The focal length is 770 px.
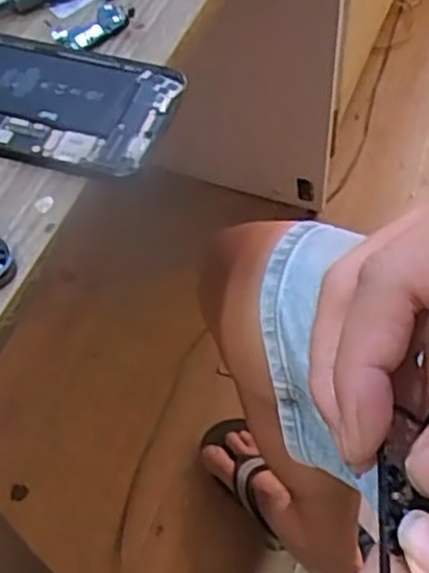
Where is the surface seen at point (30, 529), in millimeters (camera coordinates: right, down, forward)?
(-246, 325, 1019)

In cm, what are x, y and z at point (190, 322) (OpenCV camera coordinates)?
(-3.8, 5.5, 117.9)

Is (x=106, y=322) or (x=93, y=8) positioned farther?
(x=106, y=322)

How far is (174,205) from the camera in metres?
1.239

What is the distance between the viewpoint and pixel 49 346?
1.128 m

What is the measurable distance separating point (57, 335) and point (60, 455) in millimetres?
175

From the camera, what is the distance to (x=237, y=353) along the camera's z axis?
59.5 centimetres

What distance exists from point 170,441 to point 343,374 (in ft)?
2.970

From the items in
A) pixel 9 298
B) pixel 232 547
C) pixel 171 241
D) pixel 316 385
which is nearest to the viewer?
pixel 316 385

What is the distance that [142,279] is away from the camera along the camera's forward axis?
1.181m

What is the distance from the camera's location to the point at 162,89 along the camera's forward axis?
0.361 metres

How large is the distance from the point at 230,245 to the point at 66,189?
0.897ft

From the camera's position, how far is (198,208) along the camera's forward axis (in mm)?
1254

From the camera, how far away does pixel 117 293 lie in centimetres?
117.6

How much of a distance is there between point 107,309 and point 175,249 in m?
0.151

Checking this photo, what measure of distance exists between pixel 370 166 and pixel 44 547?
31.57 inches

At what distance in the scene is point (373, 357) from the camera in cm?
21.0

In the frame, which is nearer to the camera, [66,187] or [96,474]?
[66,187]

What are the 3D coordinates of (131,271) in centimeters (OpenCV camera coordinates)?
(-12.9, -2.3, 118.4)

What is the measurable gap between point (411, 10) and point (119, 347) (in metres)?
0.869

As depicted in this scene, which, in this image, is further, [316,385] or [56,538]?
[56,538]

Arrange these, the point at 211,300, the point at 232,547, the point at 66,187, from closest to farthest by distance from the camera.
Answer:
the point at 66,187 < the point at 211,300 < the point at 232,547

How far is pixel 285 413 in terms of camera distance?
1.813 ft
